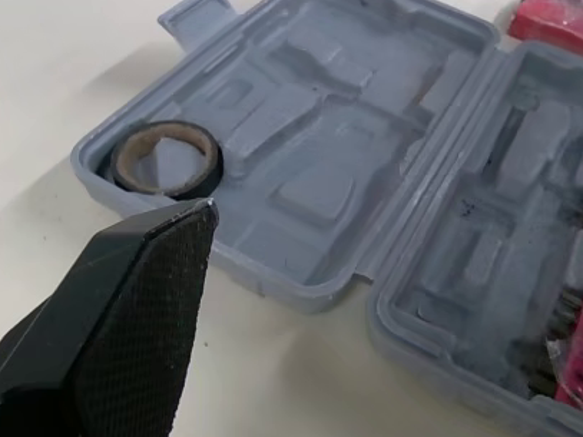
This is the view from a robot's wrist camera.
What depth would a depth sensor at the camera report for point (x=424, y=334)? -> 184 mm
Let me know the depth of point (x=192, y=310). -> 93 mm
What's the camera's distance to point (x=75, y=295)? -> 69 mm
